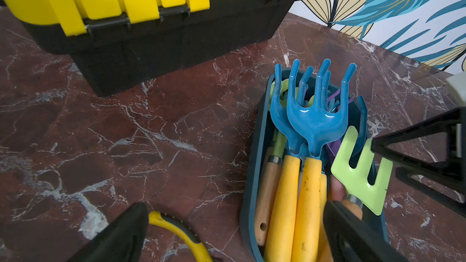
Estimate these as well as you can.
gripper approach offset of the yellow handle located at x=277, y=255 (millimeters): 36
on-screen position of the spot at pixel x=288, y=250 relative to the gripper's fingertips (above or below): below
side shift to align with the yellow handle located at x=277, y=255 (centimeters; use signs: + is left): -4.0
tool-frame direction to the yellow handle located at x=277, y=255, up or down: down
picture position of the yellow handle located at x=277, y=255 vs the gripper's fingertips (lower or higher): lower
